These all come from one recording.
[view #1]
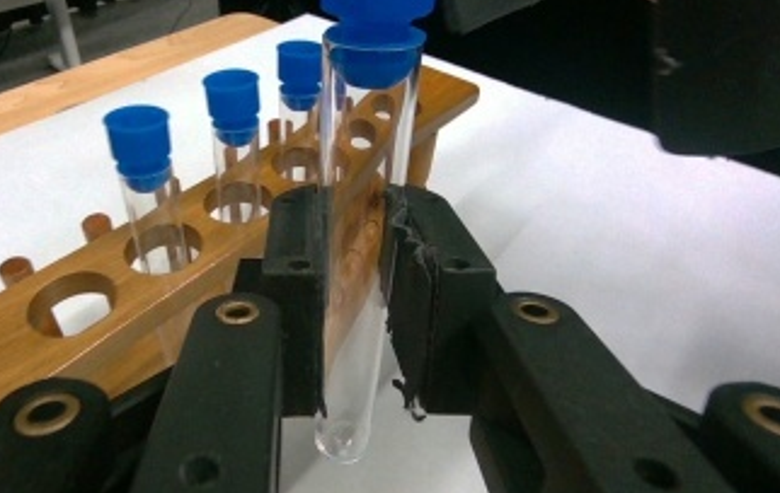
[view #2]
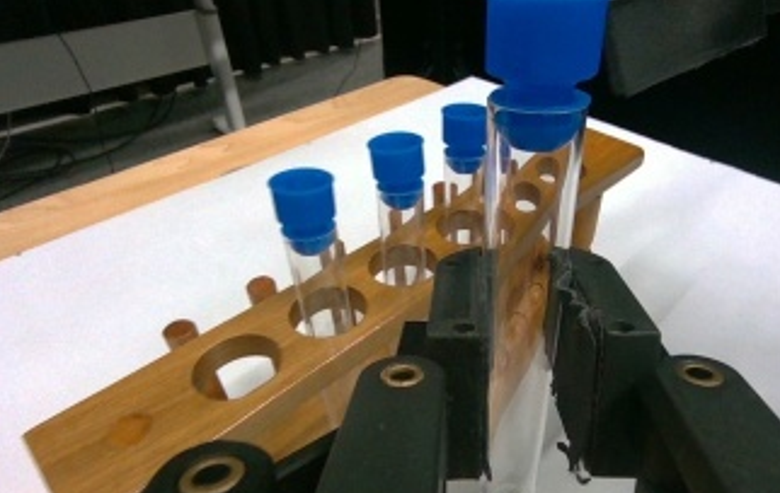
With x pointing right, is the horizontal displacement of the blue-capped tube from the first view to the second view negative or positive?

positive

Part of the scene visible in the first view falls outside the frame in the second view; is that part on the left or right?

right

